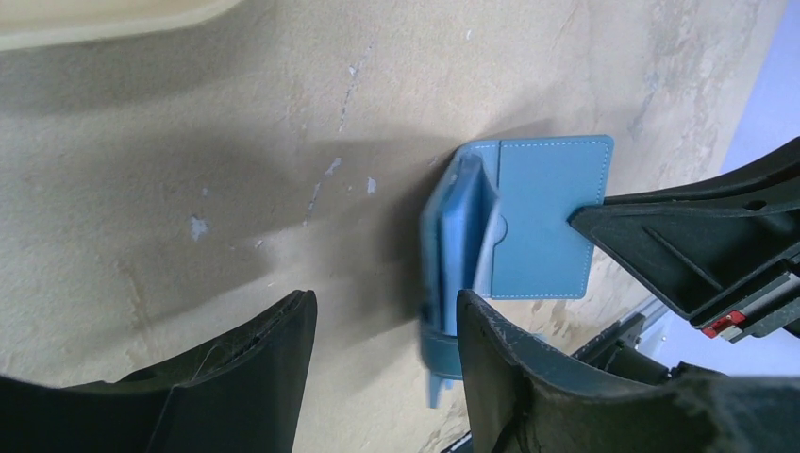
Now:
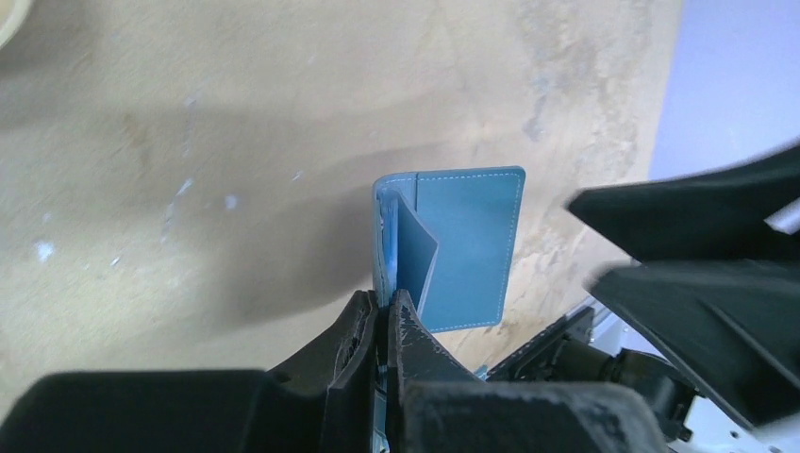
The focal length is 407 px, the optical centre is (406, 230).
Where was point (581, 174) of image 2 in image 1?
[663, 178]
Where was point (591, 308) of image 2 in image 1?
[641, 315]
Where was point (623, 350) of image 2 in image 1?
[680, 364]
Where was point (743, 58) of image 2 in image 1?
out of view
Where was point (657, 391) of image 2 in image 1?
hidden
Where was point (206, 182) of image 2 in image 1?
[353, 162]
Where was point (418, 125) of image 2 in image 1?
[544, 116]
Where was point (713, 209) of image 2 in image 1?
moved
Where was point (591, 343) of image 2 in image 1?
[638, 349]
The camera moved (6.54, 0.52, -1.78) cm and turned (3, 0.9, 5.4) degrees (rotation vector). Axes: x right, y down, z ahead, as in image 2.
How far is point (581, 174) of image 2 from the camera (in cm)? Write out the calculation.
Same point in image 1: (663, 178)
Lens distortion: small
With the camera's turn undone = (663, 178) rotated by (-3, -0.9, -5.4) degrees = (648, 177)
Disparity in x = 648 − 581 = 67 px
Pixels from centre = 648 − 406 = 242 px
Depth = (focal length × move right − pixels from centre × move ahead) ÷ disparity = (407 × 6.54 − 242 × (-1.78)) ÷ 67 = (2661.78 − (-430.76)) ÷ 67 = 3092.54 ÷ 67 = 46.2 cm
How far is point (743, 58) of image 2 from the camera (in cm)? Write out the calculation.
Same point in image 1: out of view, so can't triangulate
Depth ≈ 52.8 cm
